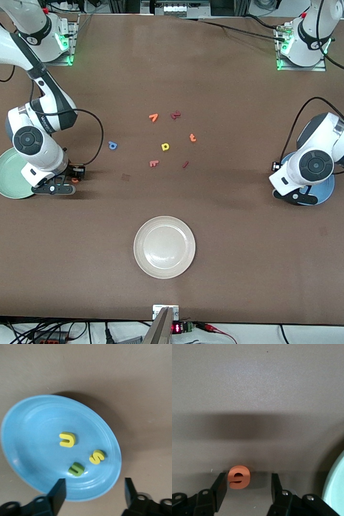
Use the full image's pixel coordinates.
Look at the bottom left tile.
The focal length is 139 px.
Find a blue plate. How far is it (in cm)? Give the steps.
Location: (31, 422)
Opposite edges: (1, 427), (120, 467)
Apparent size = √((120 - 1)² + (467 - 427)²) = 126 px
Actual size ≈ 19.4 cm
Depth = focal length × actual size / apparent size = 139 × 19.4 / 126 = 21.4 cm
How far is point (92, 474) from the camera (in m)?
0.249
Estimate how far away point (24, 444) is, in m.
0.240
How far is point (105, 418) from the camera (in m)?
0.209
